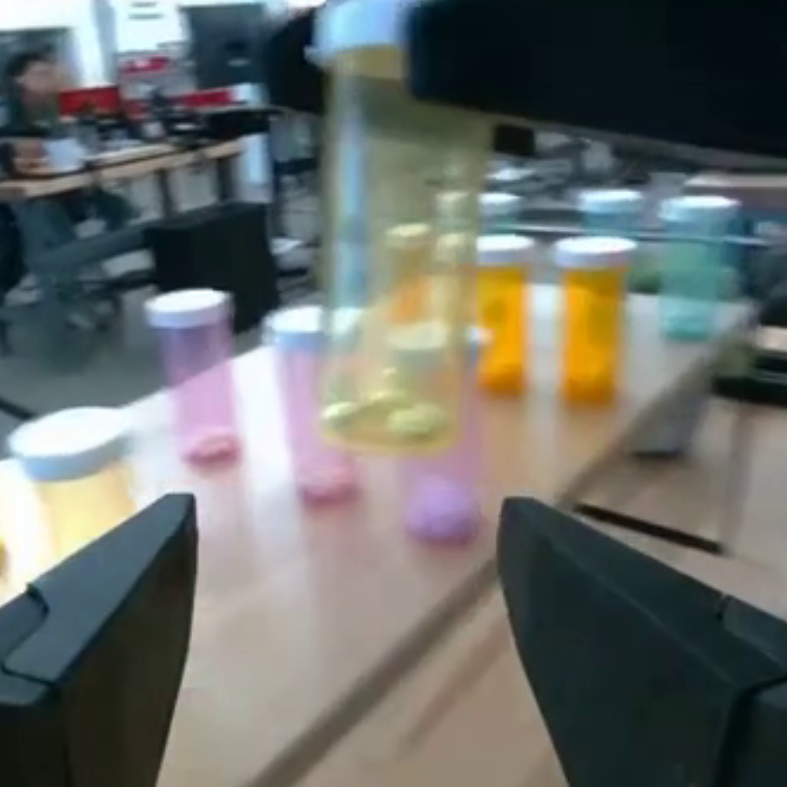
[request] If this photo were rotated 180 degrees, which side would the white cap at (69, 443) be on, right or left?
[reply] right
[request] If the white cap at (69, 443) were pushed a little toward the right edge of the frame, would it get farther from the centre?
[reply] no
